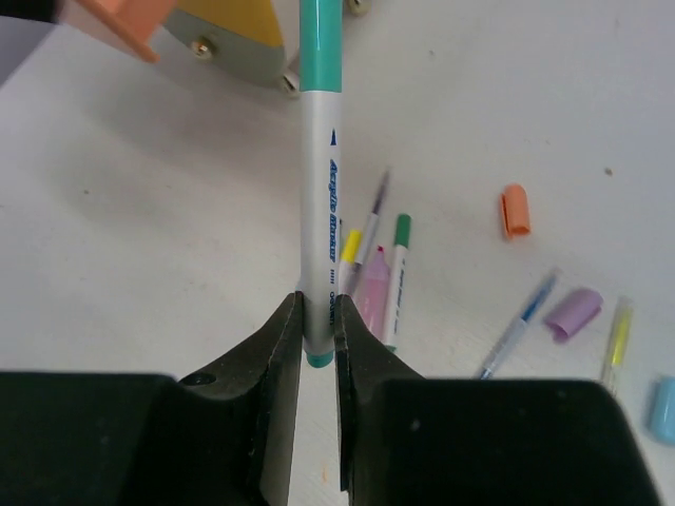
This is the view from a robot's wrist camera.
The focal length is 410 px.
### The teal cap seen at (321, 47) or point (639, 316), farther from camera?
point (639, 316)

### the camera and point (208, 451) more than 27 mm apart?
yes

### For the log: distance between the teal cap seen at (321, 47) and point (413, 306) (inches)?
10.3 in

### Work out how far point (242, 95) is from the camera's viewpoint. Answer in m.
0.464 m

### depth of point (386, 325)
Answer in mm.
339 mm

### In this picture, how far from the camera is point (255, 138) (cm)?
44.1 cm

